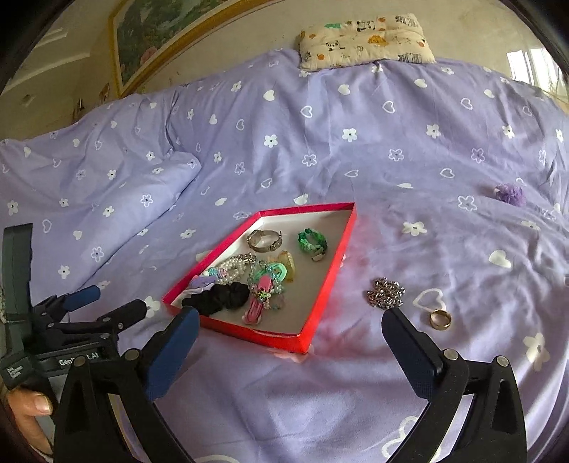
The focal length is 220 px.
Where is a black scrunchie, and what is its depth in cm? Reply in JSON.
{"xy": [222, 296], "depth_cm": 24.5}
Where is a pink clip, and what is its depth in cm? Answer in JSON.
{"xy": [251, 317], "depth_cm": 21.8}
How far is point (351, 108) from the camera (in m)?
0.518
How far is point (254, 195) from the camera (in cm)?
58.2
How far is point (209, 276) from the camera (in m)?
0.275
